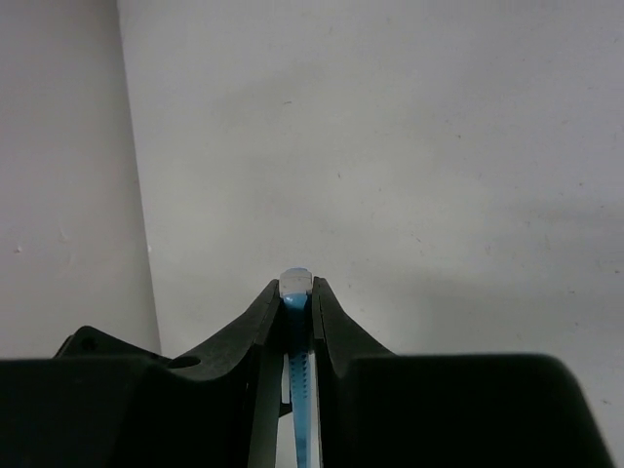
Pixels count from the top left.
From where this photo was taken, how far away is pixel x=121, y=151, in centimeters?
64.0 cm.
What's the z-distance of pixel x=25, y=231 from the camera, in centimeters?
56.6 cm.
Which is nearest the camera out of pixel x=596, y=56 and pixel x=464, y=112?
Pixel x=596, y=56.
Estimate how far from the lens pixel x=293, y=374 is. Answer in centimeters.
14.2 cm.
What's the depth to pixel x=299, y=28, in centimeters?
29.0 cm.
Guess how far pixel x=255, y=97 is from the lens. Answer in centimeters.
34.6 cm.
